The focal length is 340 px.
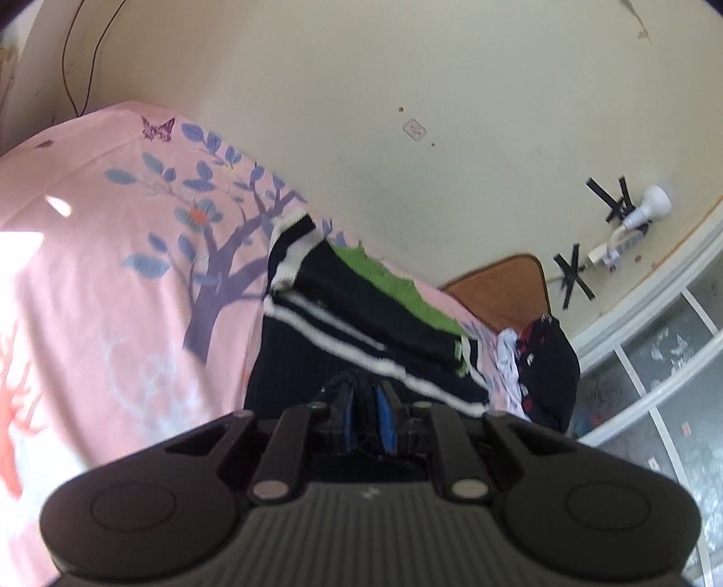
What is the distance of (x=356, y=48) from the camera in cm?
37.6

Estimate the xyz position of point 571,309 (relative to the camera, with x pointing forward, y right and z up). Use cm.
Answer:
(80.0, 54.4, 0.1)

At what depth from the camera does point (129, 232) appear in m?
0.251

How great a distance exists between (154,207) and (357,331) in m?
0.273

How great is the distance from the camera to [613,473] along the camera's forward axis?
54 mm

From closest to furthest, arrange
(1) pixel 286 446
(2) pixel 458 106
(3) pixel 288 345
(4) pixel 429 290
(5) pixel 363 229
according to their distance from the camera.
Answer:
1. (1) pixel 286 446
2. (3) pixel 288 345
3. (2) pixel 458 106
4. (5) pixel 363 229
5. (4) pixel 429 290

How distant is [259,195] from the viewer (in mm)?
467

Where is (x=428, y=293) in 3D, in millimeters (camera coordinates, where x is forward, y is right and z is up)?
(646, 110, 32)

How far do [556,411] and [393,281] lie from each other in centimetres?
42.9

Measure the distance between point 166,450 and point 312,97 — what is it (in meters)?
0.504

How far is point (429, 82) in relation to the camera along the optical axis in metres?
0.420

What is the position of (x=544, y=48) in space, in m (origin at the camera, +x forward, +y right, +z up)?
(0.367, 0.281, 0.425)

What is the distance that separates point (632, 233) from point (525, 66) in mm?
441

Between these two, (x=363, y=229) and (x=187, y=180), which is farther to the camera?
(x=363, y=229)

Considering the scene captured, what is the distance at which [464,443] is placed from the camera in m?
0.077

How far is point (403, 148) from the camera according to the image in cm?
49.8

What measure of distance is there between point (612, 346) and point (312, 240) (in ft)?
2.944

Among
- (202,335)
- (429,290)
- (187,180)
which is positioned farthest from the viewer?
(429,290)

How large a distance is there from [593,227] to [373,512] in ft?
2.584

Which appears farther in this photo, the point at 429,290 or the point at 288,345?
the point at 429,290

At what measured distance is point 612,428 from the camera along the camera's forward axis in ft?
2.234

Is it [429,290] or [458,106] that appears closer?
[458,106]

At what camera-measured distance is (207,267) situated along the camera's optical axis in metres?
0.304
